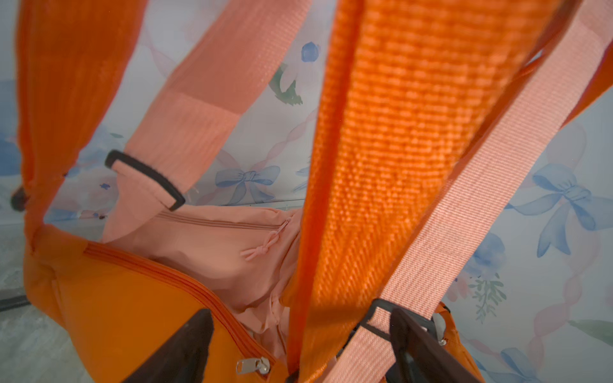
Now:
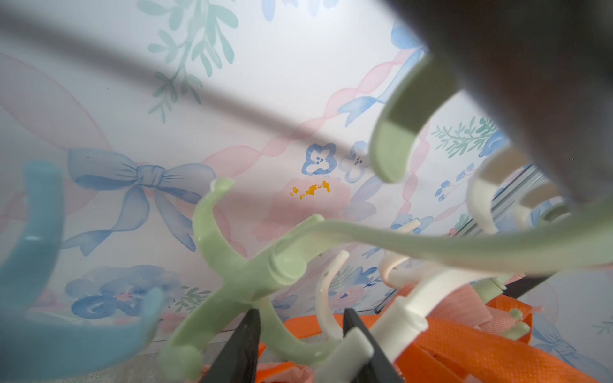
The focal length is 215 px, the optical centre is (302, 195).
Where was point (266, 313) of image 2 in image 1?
moved
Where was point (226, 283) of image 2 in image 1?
moved
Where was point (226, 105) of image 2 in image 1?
out of view
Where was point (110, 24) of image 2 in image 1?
out of view
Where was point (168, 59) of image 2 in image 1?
out of view
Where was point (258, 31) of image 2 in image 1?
out of view
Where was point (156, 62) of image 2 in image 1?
out of view
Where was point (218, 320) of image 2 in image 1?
moved
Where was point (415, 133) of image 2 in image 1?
moved
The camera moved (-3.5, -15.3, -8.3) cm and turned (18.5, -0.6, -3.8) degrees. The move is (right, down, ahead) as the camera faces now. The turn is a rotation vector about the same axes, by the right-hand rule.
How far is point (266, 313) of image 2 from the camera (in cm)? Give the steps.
Same point in image 1: it moved, so can't triangulate
Estimated depth: about 10.4 cm
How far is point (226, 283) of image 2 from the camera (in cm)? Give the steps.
Same point in image 1: it moved, so can't triangulate
Estimated depth: about 10.3 cm
